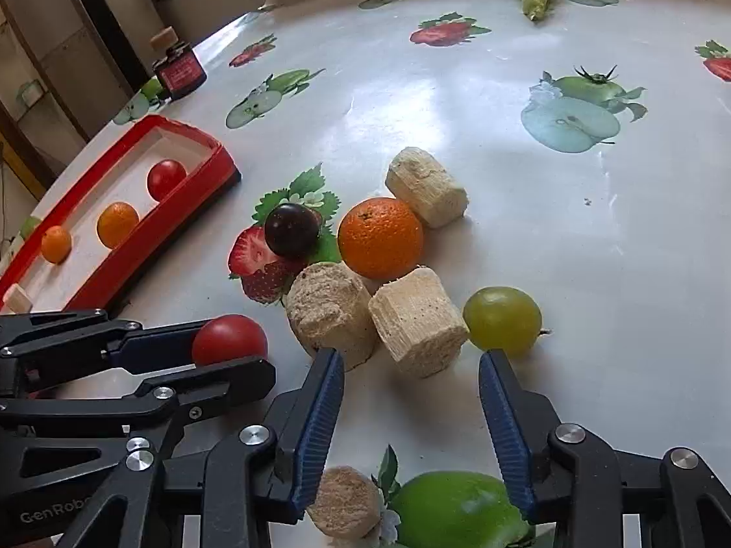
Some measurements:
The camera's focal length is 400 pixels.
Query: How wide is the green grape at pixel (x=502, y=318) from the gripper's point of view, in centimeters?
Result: 2.7 cm
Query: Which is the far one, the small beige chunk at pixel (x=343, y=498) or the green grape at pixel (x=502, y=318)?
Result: The green grape
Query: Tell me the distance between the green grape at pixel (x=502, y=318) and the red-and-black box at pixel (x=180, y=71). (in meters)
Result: 0.483 m
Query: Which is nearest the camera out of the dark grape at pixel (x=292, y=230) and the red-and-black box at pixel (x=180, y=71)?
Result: The dark grape
